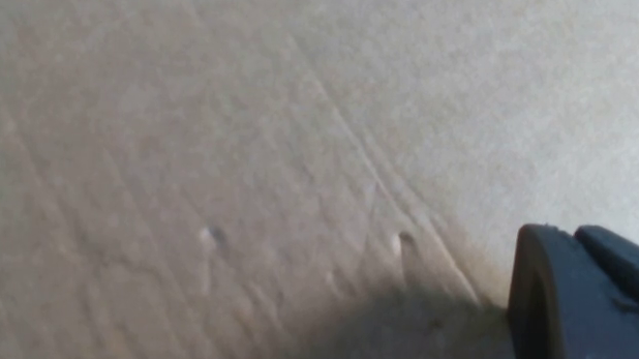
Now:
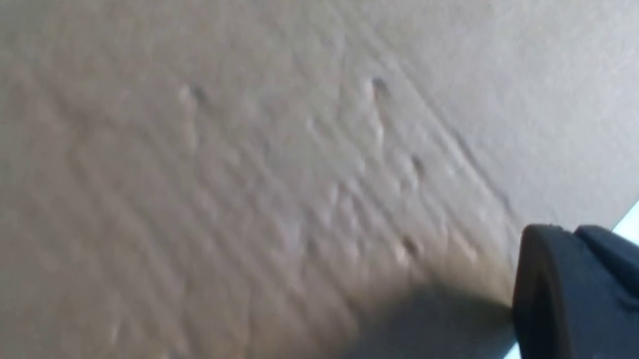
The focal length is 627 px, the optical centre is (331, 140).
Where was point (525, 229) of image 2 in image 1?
on the gripper
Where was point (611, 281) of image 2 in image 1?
on the gripper
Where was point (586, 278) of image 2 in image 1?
on the gripper
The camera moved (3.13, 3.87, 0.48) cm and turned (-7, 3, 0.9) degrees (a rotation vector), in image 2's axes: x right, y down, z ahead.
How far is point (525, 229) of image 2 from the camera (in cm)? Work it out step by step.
Match in image 1: it moves with the camera, so can't triangulate
Depth ≈ 11.8 cm
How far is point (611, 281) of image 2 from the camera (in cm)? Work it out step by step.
Match in image 1: it moves with the camera, so can't triangulate
Depth ≈ 9.5 cm
